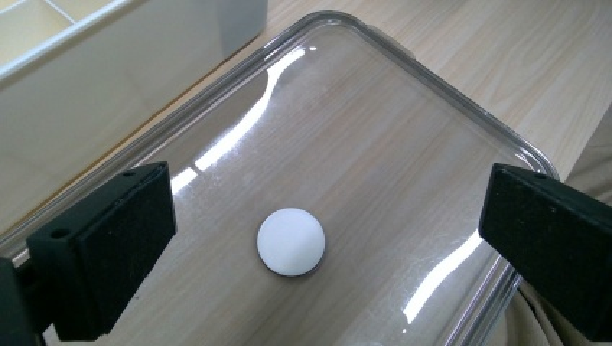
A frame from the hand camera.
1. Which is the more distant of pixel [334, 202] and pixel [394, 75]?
Probably pixel [394, 75].
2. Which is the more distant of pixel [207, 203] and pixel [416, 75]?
Probably pixel [416, 75].
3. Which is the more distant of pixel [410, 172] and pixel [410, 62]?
Probably pixel [410, 62].
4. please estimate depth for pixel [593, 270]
About 6.1 cm from the camera.
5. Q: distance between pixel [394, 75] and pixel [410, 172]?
I'd say 7.2 cm.
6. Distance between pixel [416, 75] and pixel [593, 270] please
Roughly 18.1 cm in a straight line.
